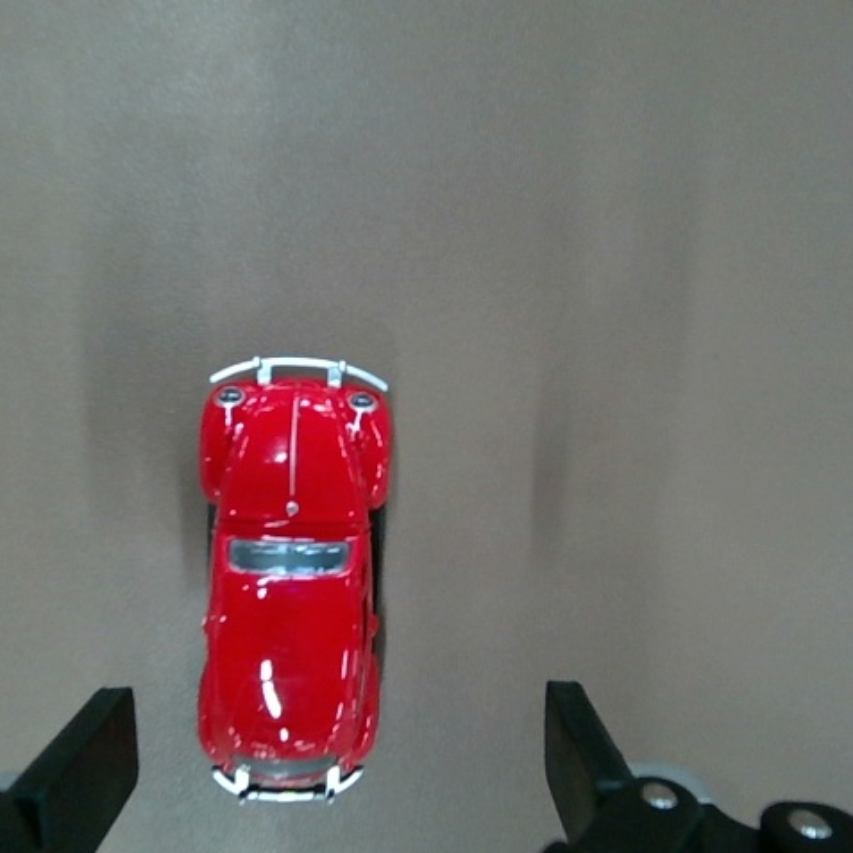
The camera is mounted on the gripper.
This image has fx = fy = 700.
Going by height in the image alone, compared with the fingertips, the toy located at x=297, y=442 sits higher.
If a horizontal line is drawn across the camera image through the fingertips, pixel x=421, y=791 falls below it.
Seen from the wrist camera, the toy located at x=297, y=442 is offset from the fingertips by 10 mm left.
